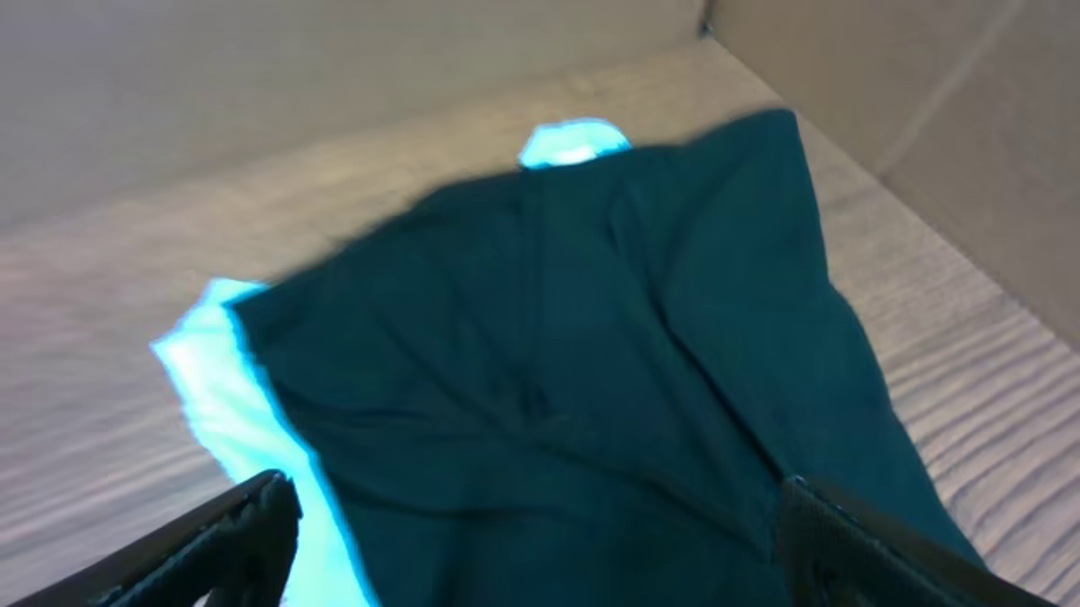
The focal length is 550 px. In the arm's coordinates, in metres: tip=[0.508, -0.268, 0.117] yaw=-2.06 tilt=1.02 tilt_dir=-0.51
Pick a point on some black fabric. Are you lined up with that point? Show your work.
Black fabric: at (567, 361)
Where the gripper would land if lowered vertically: (521, 582)
Error right in the image ≈ 0.017 m
Error up in the image ≈ 0.084 m
Image right, in the arm's axes = (cos(yaw), sin(yaw)) = (cos(-2.06), sin(-2.06)) = (-0.470, -0.883)
Image up, in the arm's axes = (-sin(yaw), cos(yaw)) = (0.883, -0.470)
Move = error right * image right + error up * image up = 0.017 * (-0.470, -0.883) + 0.084 * (0.883, -0.470) = (0.066, -0.054) m
Target = tip + move = (0.508, -0.268) + (0.066, -0.054) = (0.574, -0.322) m
Length of the move = sqrt(0.066^2 + (-0.054)^2) = 0.085 m
Lined up (within 0.02 m)? 0.085 >= 0.02, so no
